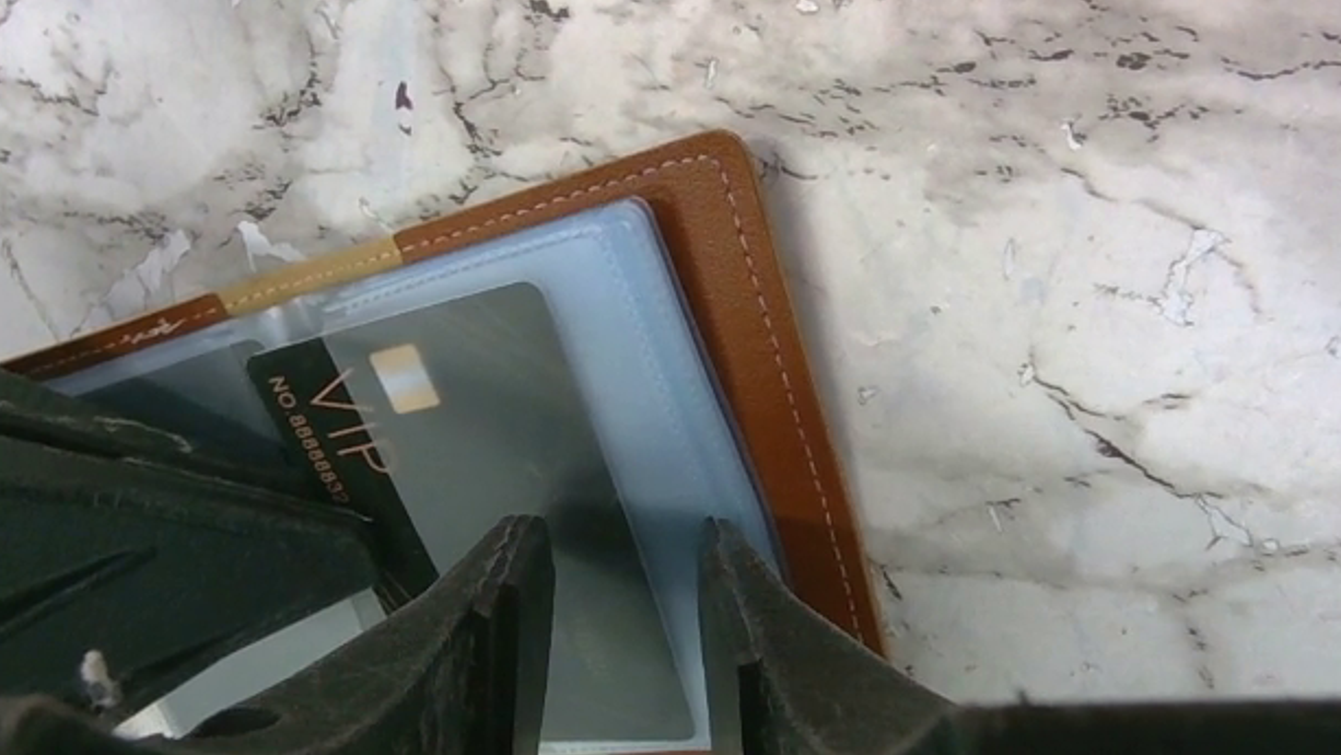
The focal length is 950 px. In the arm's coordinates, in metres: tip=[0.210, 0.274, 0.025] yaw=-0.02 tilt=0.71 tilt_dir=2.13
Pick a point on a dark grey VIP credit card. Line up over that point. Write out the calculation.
Dark grey VIP credit card: pixel (453, 445)
Spot straight below the gripper: (637, 526)
Gap right in the picture: about -0.031 m
Gap up in the picture: about 0.011 m
Picture right, in the arm's axes = (cos(yaw), sin(yaw)) = (cos(-0.02), sin(-0.02)) = (1.000, -0.020)
Picture up, in the arm's axes = (-sin(yaw), cos(yaw)) = (0.020, 1.000)
Move = gap right * picture right + gap up * picture up = -0.031 * (1.000, -0.020) + 0.011 * (0.020, 1.000) = (-0.031, 0.012) m
Goal = tip + move = (0.210, 0.274) + (-0.031, 0.012) = (0.179, 0.286) m
Distance to move = sqrt((-0.031)^2 + 0.012^2) = 0.033 m
Lined up already (within 0.02 m)? 0.033 >= 0.02, so no
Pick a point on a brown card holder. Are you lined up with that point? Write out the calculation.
Brown card holder: pixel (692, 178)
Spot straight below the gripper: (637, 526)
Gap right in the picture: about 0.009 m
Gap up in the picture: about 0.055 m
Picture right, in the arm's axes = (cos(yaw), sin(yaw)) = (cos(-0.02), sin(-0.02)) = (1.000, -0.020)
Picture up, in the arm's axes = (-sin(yaw), cos(yaw)) = (0.020, 1.000)
Move = gap right * picture right + gap up * picture up = 0.009 * (1.000, -0.020) + 0.055 * (0.020, 1.000) = (0.010, 0.055) m
Goal = tip + move = (0.210, 0.274) + (0.010, 0.055) = (0.220, 0.329) m
Distance to move = sqrt(0.010^2 + 0.055^2) = 0.056 m
Lined up (within 0.02 m)? 0.056 >= 0.02, so no
